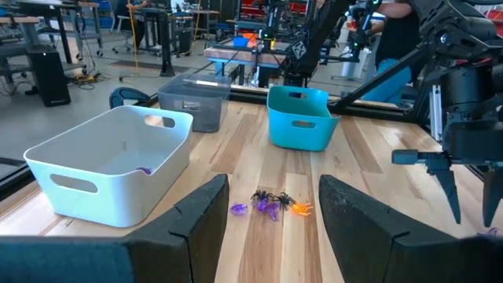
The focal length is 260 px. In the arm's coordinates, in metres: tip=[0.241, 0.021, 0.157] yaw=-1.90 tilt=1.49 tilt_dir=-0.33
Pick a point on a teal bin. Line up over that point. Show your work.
Teal bin: pixel (302, 124)
Spot straight below the gripper: below the image
Gap right in the image ≈ 0.092 m
Gap up in the image ≈ 0.380 m
Image right, in the arm's axes = (cos(yaw), sin(yaw)) = (cos(-1.90), sin(-1.90)) = (-0.323, -0.946)
Image up, in the arm's axes = (-sin(yaw), cos(yaw)) = (0.946, -0.323)
Move = gap right · image right + gap up · image up = 0.092 · (-0.323, -0.946) + 0.380 · (0.946, -0.323) = (0.330, -0.210) m
New position = tip + move = (0.241, 0.021) + (0.330, -0.210) = (0.571, -0.189) m
Distance to move = √(0.330² + (-0.210)²) = 0.391 m
Lined up before moving (within 0.02 m)? 0.391 ≥ 0.02, so no
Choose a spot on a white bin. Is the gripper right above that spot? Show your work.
White bin: pixel (121, 140)
Spot straight below the gripper: below the image
Gap right in the image ≈ -0.234 m
Gap up in the image ≈ 0.312 m
Image right, in the arm's axes = (cos(yaw), sin(yaw)) = (cos(-1.90), sin(-1.90)) = (-0.323, -0.946)
Image up, in the arm's axes = (-sin(yaw), cos(yaw)) = (0.946, -0.323)
Move = gap right · image right + gap up · image up = -0.234 · (-0.323, -0.946) + 0.312 · (0.946, -0.323) = (0.371, 0.121) m
New position = tip + move = (0.241, 0.021) + (0.371, 0.121) = (0.612, 0.142) m
Distance to move = √(0.371² + 0.121²) = 0.390 m
Lined up (within 0.02 m)? 0.390 ≥ 0.02, so no
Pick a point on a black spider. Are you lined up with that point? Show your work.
Black spider: pixel (284, 199)
Spot straight below the gripper: below the image
Gap right in the image ≈ 0.044 m
Gap up in the image ≈ 0.213 m
Image right, in the arm's axes = (cos(yaw), sin(yaw)) = (cos(-1.90), sin(-1.90)) = (-0.323, -0.946)
Image up, in the arm's axes = (-sin(yaw), cos(yaw)) = (0.946, -0.323)
Move = gap right · image right + gap up · image up = 0.044 · (-0.323, -0.946) + 0.213 · (0.946, -0.323) = (0.187, -0.110) m
New position = tip + move = (0.241, 0.021) + (0.187, -0.110) = (0.428, -0.089) m
Distance to move = √(0.187² + (-0.110)²) = 0.217 m
Lined up (within 0.02 m)? 0.217 ≥ 0.02, so no
